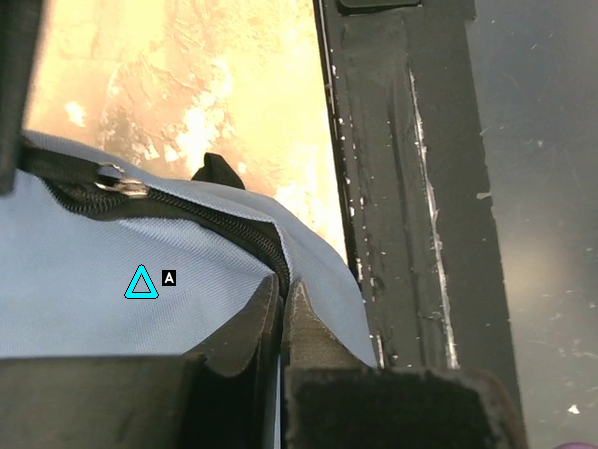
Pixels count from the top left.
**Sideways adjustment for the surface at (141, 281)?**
7.0 cm left

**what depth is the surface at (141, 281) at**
17.3 cm

